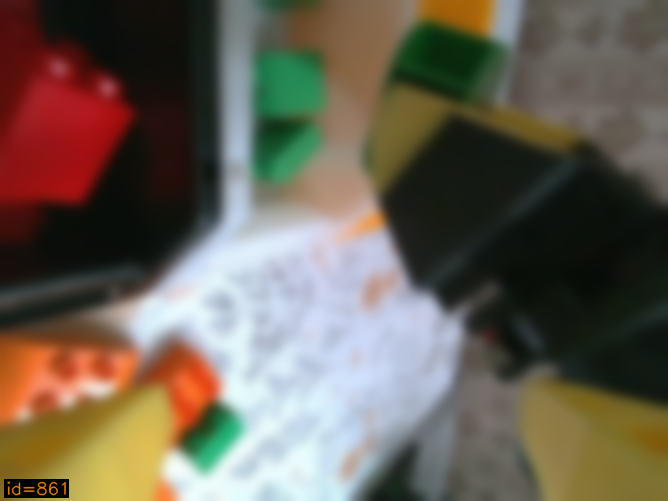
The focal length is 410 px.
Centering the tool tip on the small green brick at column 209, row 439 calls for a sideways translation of 71 millimetres left.
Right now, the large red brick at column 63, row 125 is 109 millimetres from the gripper tips.
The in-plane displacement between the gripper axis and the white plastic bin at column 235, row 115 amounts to 34 millimetres left and 55 millimetres up.
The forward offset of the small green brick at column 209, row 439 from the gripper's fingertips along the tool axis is 82 millimetres.
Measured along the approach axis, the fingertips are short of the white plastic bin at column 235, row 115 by 62 millimetres.
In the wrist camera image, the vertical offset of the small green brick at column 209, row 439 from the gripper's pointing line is 114 millimetres down.
